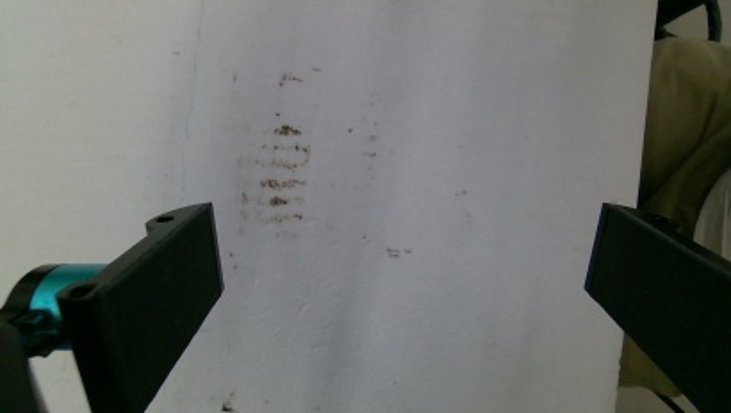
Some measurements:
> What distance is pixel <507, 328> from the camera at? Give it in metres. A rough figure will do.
0.25 metres.
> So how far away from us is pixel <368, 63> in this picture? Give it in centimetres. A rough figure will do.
25 centimetres.
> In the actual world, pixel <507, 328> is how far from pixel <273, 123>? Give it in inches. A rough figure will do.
8 inches.
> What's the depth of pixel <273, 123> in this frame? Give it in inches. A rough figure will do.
10 inches.
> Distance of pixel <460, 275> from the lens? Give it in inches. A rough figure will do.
10 inches.
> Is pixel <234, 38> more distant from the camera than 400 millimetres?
No.
